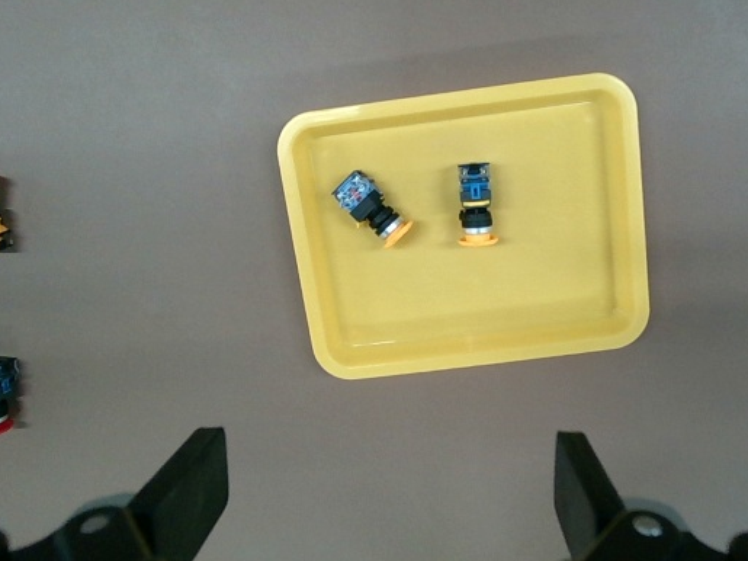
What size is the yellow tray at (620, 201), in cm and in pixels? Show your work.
True size ≈ 33.2 cm
Edge pixels: (296, 251), (643, 206)
Apparent size = √((643 - 296)² + (251 - 206)²) = 350 px
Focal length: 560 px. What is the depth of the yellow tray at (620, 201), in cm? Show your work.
Distance = focal length · true size / apparent size = 560 · 33.2 / 350 = 53.1 cm
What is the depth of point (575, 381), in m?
0.58
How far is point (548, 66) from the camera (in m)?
0.53
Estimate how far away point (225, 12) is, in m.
0.53
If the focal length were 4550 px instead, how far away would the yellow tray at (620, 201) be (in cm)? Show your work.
Distance = focal length · true size / apparent size = 4550 · 33.2 / 350 = 431.6 cm
